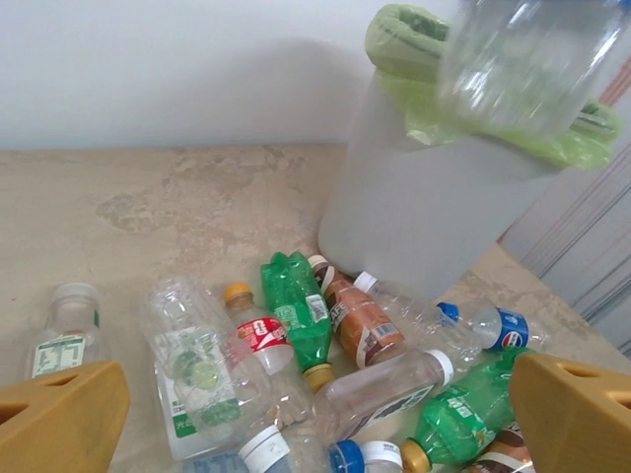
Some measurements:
- Figure out the distance from the fingertips to the small barcode @ [314, 301]. Use cm. Format: JSON
- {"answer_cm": 33.5}
- The gripper needs to line up with the green bottle @ [460, 421]; what side-to-side move does that take, in cm? Format: JSON Positive means right.
- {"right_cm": 14.0}
- How far is the green bottle @ [460, 421] from the tool's pointing line, up or down, in the wrist camera image, in cm? Format: JSON Positive means down.
- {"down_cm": 24.7}
- How far forward along the gripper's pointing direction does the green bottle @ [460, 421] sit relative to the gripper's fingertips, in cm? Format: JSON
- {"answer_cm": 17.9}
